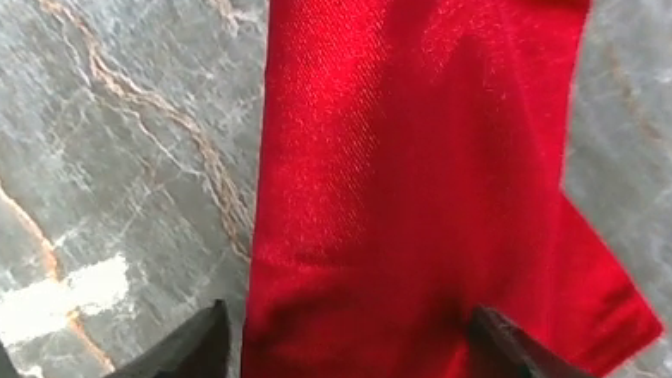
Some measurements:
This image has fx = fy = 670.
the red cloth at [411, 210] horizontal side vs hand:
right
